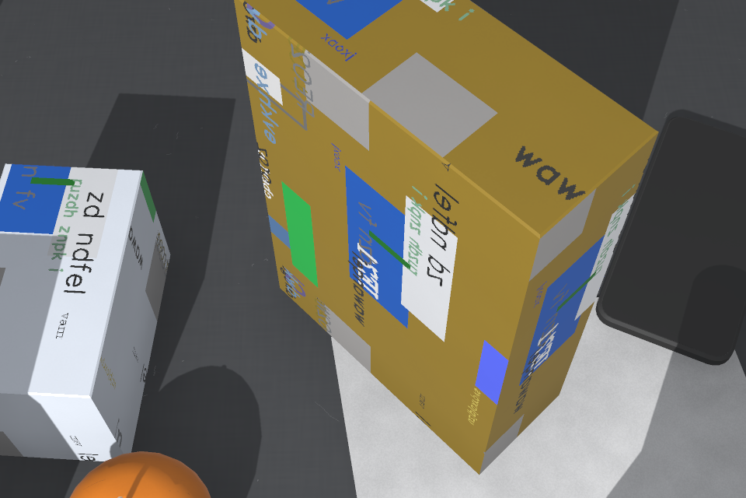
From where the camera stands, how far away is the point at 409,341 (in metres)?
0.447

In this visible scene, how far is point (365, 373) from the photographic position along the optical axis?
0.517 meters

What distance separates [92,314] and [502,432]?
192 millimetres

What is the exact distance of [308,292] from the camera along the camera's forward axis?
51.1 cm

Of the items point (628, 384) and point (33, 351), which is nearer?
point (33, 351)

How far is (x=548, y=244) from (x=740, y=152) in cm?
31.0

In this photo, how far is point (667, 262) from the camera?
54.2 cm

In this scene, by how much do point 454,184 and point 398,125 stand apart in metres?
0.027

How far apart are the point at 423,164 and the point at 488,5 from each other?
1.160 feet

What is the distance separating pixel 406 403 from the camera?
503 mm

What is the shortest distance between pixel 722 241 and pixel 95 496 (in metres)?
0.349

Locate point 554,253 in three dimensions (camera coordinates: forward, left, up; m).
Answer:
(0.331, -0.060, -0.001)

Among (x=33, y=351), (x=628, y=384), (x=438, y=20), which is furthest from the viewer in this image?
(x=628, y=384)

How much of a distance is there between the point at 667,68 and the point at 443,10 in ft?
1.035

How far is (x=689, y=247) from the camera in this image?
547mm

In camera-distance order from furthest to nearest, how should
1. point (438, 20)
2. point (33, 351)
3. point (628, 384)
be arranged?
point (628, 384), point (33, 351), point (438, 20)

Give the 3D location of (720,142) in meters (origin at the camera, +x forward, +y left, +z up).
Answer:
(0.585, -0.202, 0.062)

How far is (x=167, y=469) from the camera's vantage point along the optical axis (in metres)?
0.436

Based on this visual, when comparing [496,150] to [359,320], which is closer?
[496,150]

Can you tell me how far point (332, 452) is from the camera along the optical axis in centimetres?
49.6

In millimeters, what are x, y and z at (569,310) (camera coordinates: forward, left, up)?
(402, -78, -25)

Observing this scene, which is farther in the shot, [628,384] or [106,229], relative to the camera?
[628,384]

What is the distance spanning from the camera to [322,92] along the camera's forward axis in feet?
1.176
